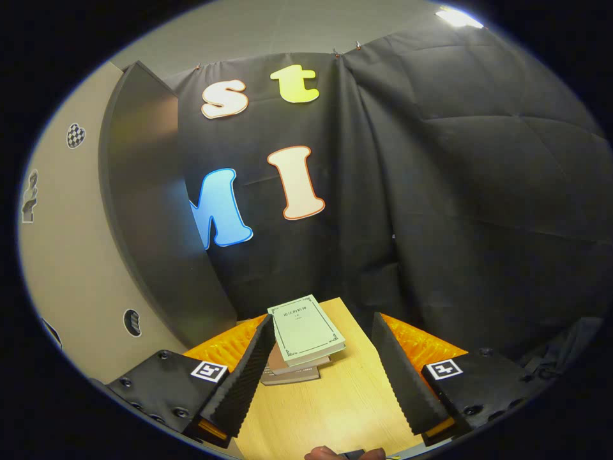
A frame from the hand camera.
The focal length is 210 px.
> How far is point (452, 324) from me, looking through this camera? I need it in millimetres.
531 millimetres
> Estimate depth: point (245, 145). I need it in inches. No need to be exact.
25 inches
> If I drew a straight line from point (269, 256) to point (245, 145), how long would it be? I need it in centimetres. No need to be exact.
45 centimetres
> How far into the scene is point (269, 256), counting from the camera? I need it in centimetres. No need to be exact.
72 centimetres
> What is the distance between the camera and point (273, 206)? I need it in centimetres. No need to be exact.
69 centimetres
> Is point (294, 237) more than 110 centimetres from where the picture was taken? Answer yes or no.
no
